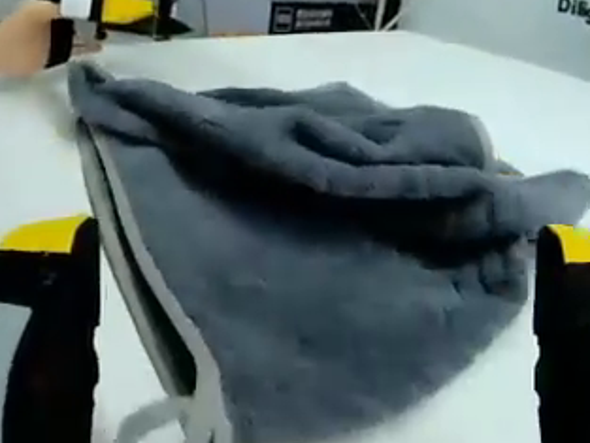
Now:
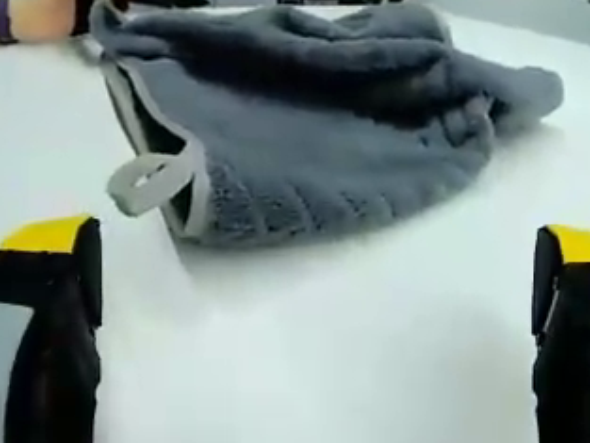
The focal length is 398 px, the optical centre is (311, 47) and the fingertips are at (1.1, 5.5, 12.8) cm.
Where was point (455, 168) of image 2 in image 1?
[490, 325]
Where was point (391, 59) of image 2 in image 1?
[424, 189]
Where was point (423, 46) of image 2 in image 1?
[462, 176]
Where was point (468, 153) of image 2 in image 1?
[504, 304]
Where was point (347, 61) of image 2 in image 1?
[373, 189]
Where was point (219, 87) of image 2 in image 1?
[214, 202]
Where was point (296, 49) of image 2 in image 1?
[314, 175]
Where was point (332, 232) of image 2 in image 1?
[351, 423]
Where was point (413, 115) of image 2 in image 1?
[444, 251]
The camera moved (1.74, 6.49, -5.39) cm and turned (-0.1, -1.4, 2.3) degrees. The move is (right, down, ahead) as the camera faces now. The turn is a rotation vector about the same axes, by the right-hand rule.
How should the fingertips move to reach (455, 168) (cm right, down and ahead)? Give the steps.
In image 1: (490, 325)
Lens distortion: too large to triangulate
Depth ≈ 18.9 cm
Right of the camera ≈ 7.4 cm
Down from the camera ≈ 6.2 cm
Offset = (right, down, depth) - fingertips = (7.4, 6.2, 18.9) - (1.1, 5.5, 12.8) = (6.3, 0.7, 6.1) cm
Is that point where the fingertips would close? no
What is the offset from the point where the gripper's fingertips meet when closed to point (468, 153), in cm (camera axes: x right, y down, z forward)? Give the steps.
In image 1: (504, 304)
Lens distortion: too large to triangulate
Depth ≈ 20.0 cm
Right of the camera ≈ 8.6 cm
Down from the camera ≈ 5.8 cm
Offset = (right, down, depth) - fingertips = (8.6, 5.8, 20.0) - (1.1, 5.5, 12.8) = (7.5, 0.3, 7.2) cm
Is that point where the fingertips would close? no
